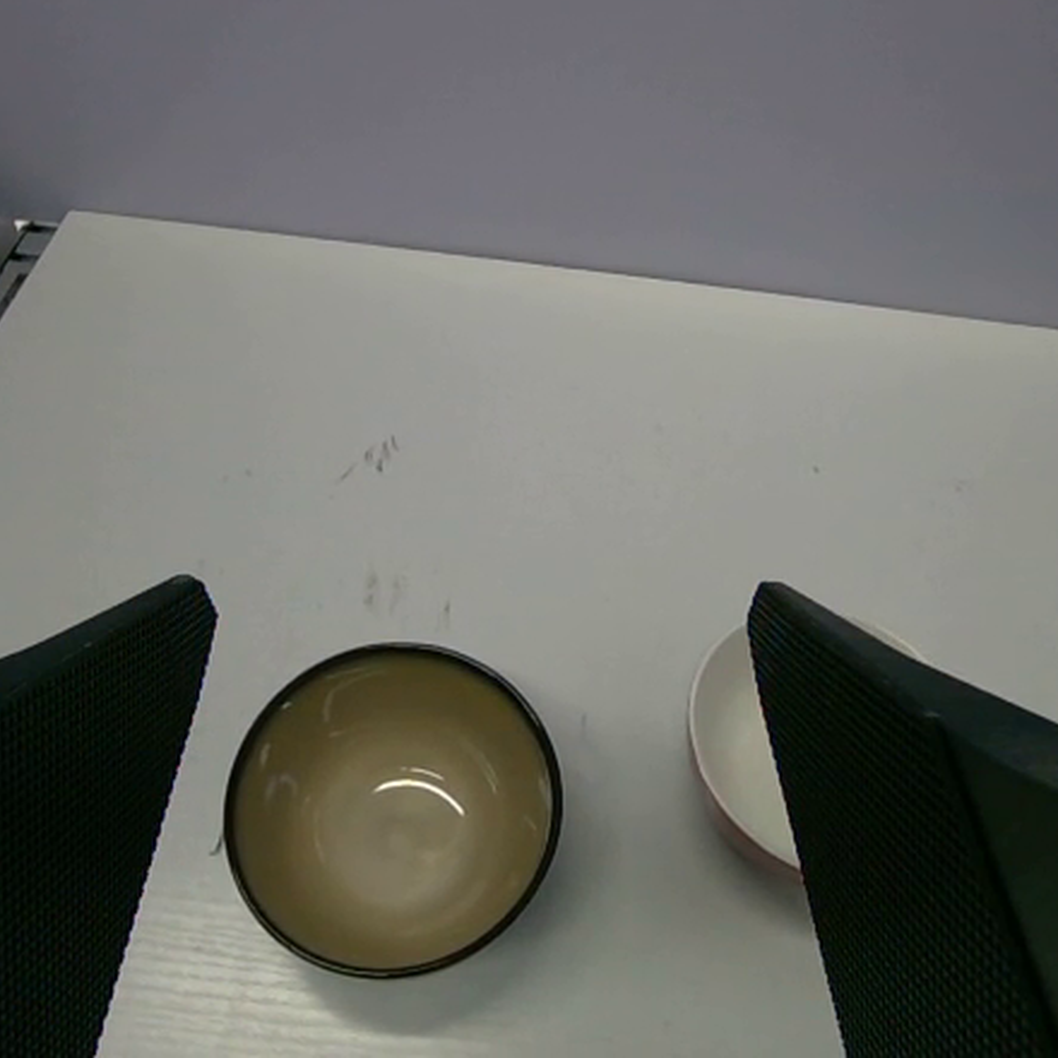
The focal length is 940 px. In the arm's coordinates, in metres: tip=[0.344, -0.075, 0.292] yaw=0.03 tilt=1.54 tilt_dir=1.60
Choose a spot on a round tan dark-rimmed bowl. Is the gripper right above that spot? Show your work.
Round tan dark-rimmed bowl: pixel (390, 806)
Where the gripper would land: (448, 942)
Offset right in the picture ≈ -0.027 m
Offset up in the picture ≈ 0.059 m
Picture right, in the arm's axes = (cos(yaw), sin(yaw)) = (cos(0.03), sin(0.03)) = (1.000, 0.030)
Picture up, in the arm's axes = (-sin(yaw), cos(yaw)) = (-0.030, 1.000)
Move = offset right * picture right + offset up * picture up = -0.027 * (1.000, 0.030) + 0.059 * (-0.030, 1.000) = (-0.029, 0.058) m
New position = tip + move = (0.344, -0.075) + (-0.029, 0.058) = (0.315, -0.017) m
Distance to move = sqrt((-0.029)^2 + 0.058^2) = 0.065 m
Lined up (within 0.02 m)? 0.065 >= 0.02, so no
